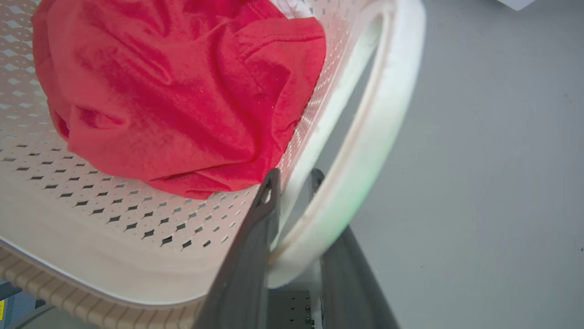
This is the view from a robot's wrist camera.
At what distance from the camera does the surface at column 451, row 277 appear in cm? Looks like 37.4 cm.
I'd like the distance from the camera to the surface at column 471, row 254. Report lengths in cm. Somewhere near 37.7 cm.
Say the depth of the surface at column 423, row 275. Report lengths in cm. The camera is 37.2 cm from the surface at column 423, row 275.
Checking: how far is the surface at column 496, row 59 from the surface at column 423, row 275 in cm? 41.2 cm
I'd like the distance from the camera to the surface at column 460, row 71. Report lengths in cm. Maybe 40.2 cm.
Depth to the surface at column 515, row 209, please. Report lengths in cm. Around 38.4 cm.
